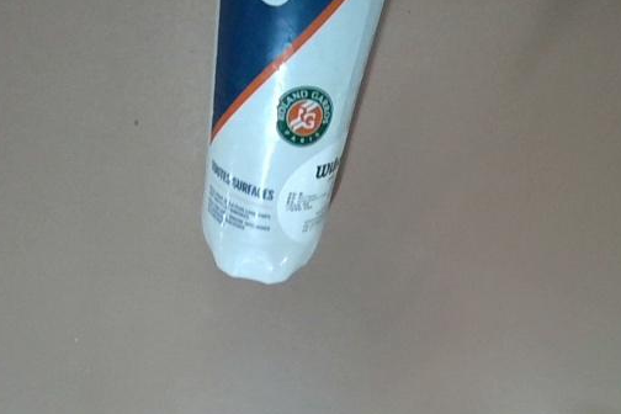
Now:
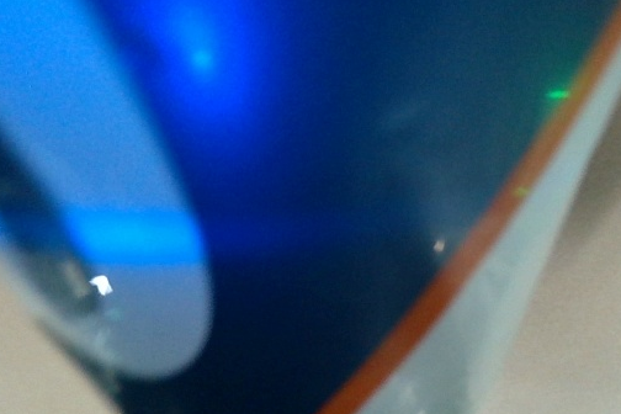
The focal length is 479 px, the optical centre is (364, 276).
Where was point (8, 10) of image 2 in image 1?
out of view
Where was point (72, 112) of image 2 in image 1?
out of view
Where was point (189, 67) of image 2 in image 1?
out of view
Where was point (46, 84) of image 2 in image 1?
out of view
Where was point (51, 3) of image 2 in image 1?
out of view
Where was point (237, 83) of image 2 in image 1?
out of view
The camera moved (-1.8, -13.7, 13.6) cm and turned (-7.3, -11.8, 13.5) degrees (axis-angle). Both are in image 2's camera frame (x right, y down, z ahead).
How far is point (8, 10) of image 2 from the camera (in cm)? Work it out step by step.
Match in image 1: out of view, so can't triangulate
Estimated depth ≈ 9.3 cm
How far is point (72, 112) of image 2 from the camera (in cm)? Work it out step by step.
Match in image 1: out of view, so can't triangulate
Estimated depth ≈ 10.6 cm
